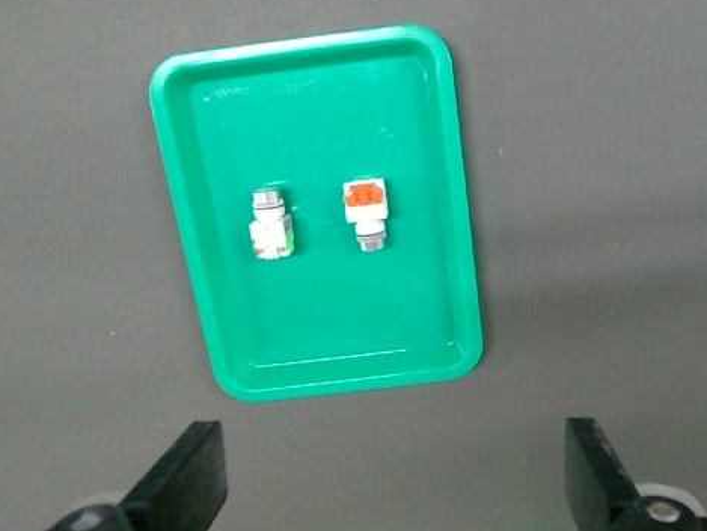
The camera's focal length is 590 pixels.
**Tell me whether the green tray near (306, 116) is left or right of the end effector.
Options: right | left**
left

**remaining gripper advance to the green tray?
Options: 645 mm | 387 mm**
387 mm

**How far should the fingers shift up or down, in the wrist frame, to be in line with the green tray?
Options: up: 140 mm | down: 140 mm**
up: 140 mm

